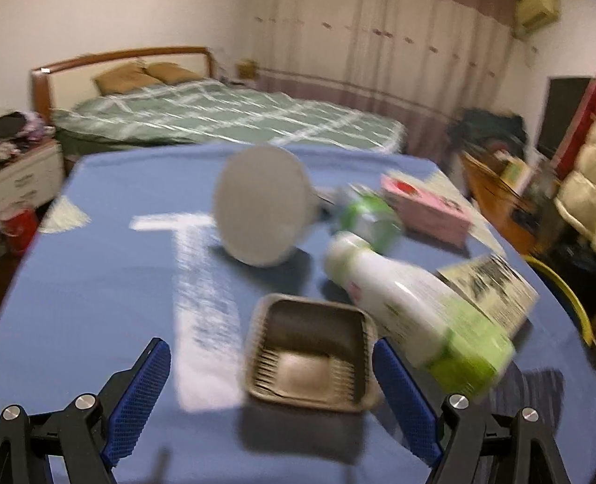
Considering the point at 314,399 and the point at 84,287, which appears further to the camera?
the point at 84,287

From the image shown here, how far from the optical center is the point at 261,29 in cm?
273.5

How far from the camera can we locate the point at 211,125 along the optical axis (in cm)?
121.3

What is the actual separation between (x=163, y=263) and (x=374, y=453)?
0.682ft

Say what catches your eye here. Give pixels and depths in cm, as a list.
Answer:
- tray (310, 355): 17.2 cm
- pink box (425, 215): 31.7 cm
- round lid (261, 203): 22.0 cm
- carton (490, 287): 21.5 cm
- bottle (411, 315): 15.4 cm
- green pack (369, 215): 24.5 cm

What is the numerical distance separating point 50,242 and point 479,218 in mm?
589

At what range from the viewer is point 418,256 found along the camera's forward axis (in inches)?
11.35

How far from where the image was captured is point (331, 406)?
0.139 metres

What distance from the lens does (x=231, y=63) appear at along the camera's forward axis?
2938 millimetres

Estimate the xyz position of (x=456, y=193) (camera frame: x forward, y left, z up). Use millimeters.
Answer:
(463, -290, 93)

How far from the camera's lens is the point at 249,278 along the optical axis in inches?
8.71

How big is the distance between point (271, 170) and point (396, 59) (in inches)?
121.30

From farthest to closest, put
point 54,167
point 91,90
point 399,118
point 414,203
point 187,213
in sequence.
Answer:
1. point 399,118
2. point 91,90
3. point 54,167
4. point 414,203
5. point 187,213

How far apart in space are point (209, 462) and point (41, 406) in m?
0.111

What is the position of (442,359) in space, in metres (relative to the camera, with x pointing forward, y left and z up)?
(0.132, -0.080, -0.061)

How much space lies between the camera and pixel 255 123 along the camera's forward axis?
132.0cm

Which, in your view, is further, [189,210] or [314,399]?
[189,210]

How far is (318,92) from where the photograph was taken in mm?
2926
